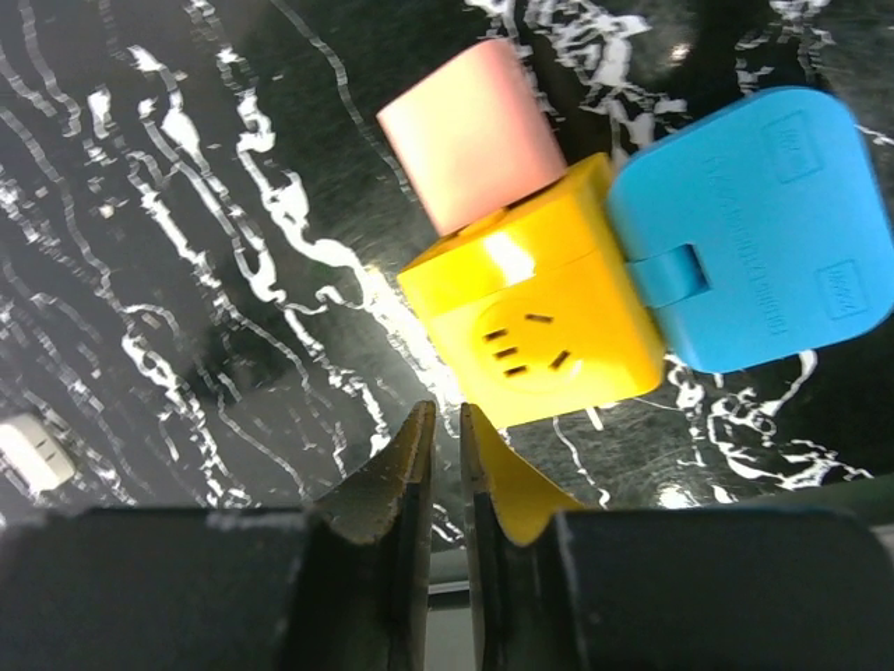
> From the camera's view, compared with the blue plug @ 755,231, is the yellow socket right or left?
left
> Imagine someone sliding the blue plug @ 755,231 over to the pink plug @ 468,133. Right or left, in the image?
left
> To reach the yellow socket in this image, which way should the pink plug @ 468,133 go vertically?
down
